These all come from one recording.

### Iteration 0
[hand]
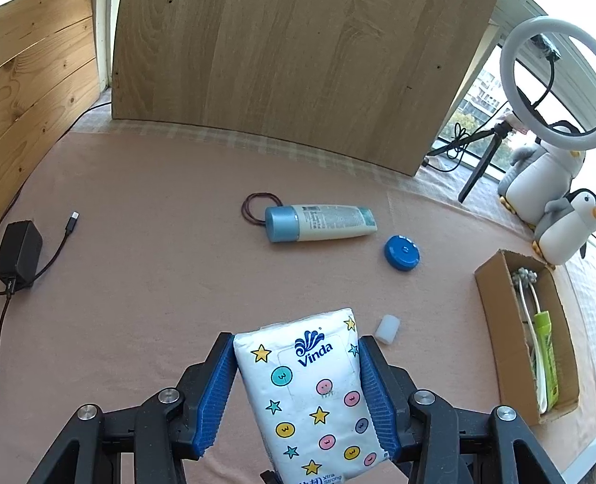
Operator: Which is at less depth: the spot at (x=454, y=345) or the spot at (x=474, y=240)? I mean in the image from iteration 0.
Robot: spot at (x=454, y=345)
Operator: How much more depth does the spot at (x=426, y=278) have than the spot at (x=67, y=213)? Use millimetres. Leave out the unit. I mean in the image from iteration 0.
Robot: 84

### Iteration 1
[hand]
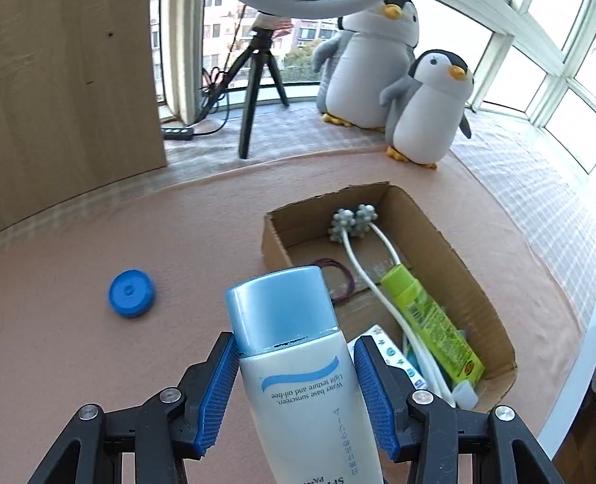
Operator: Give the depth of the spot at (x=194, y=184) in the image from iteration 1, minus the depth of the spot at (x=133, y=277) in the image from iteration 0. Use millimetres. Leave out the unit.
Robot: 102

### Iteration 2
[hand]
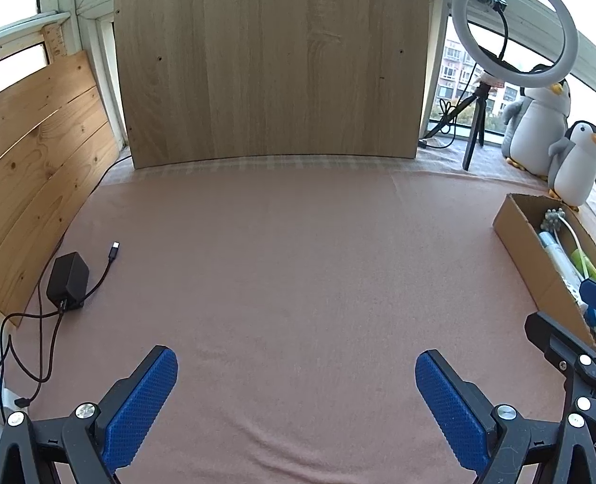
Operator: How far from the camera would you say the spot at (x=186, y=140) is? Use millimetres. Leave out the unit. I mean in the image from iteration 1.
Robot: 416
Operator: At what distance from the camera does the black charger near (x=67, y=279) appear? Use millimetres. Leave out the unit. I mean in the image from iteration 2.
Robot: 257

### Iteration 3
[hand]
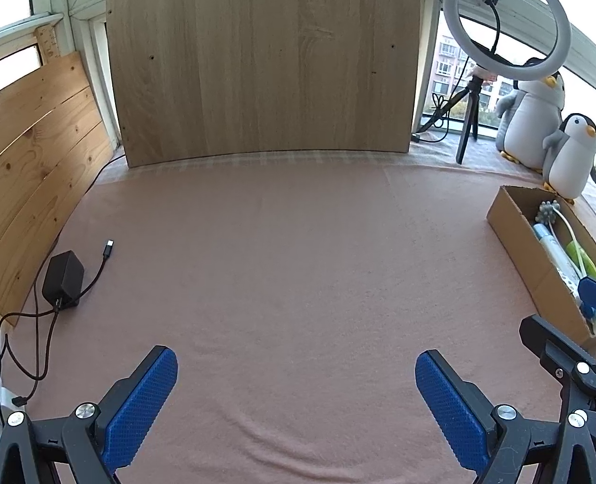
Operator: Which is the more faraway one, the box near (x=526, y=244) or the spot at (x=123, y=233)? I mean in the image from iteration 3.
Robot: spot at (x=123, y=233)
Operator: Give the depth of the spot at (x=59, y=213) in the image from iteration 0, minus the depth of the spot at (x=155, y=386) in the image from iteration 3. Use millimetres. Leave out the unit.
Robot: 184
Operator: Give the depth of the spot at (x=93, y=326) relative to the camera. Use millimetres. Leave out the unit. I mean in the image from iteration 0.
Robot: 215
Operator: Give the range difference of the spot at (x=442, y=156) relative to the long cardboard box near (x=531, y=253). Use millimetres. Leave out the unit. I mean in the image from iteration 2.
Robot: 239
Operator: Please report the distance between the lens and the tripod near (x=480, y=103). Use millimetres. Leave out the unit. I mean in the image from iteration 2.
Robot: 457
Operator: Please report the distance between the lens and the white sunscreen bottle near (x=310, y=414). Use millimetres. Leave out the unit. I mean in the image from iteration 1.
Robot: 89
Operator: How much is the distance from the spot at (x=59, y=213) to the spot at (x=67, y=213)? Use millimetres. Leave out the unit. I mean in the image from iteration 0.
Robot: 14
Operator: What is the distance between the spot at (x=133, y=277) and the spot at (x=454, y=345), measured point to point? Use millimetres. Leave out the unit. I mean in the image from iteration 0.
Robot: 374
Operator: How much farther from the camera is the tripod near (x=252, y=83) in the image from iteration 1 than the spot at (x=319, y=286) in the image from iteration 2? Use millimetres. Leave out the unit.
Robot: 56
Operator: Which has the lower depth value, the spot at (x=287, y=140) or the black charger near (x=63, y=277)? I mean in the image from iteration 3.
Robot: black charger near (x=63, y=277)
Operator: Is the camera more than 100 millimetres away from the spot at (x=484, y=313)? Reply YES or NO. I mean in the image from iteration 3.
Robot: YES
